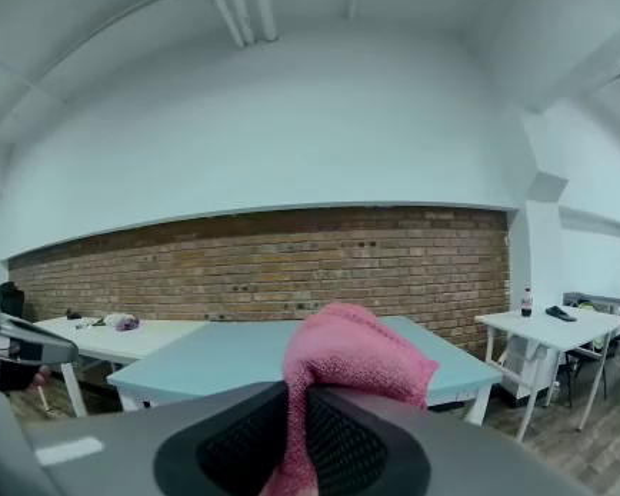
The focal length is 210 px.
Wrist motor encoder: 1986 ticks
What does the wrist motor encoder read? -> 1986 ticks
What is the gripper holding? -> A pink cloth
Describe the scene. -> A gripper holds a pink cloth in front of a pale blue table in a white-walled room. Behind it is a low stretch of brick wall, with white tables to the left and right. The table on the right has a bottle and a dark object on it.
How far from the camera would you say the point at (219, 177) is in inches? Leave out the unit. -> 46.6
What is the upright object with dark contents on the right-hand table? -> A bottle
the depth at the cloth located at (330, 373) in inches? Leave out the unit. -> 3.5
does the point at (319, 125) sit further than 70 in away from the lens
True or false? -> False.
